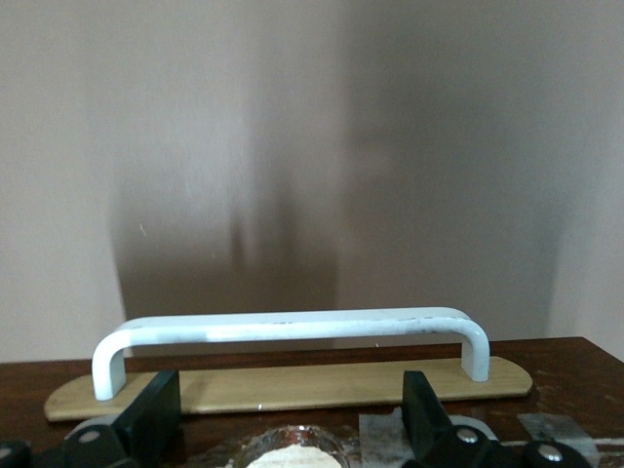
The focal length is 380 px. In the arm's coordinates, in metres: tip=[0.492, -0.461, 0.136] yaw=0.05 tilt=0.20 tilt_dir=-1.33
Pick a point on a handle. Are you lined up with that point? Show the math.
Handle: pixel (293, 326)
Going straight down, the gripper lands at: (291, 381)
Gap right in the picture ≈ 0.001 m
Gap up in the picture ≈ 0.029 m
Picture right, in the arm's axes = (cos(yaw), sin(yaw)) = (cos(0.05), sin(0.05)) = (0.999, 0.050)
Picture up, in the arm's axes = (-sin(yaw), cos(yaw)) = (-0.050, 0.999)
Move = gap right × picture right + gap up × picture up = 0.001 × (0.999, 0.050) + 0.029 × (-0.050, 0.999) = (0.000, 0.029) m
Goal = tip + move = (0.492, -0.461) + (0.000, 0.029) = (0.492, -0.432) m
Length of the move = √(0.000² + 0.029²) = 0.029 m
Lined up (within 0.02 m)? 0.029 ≥ 0.02, so no
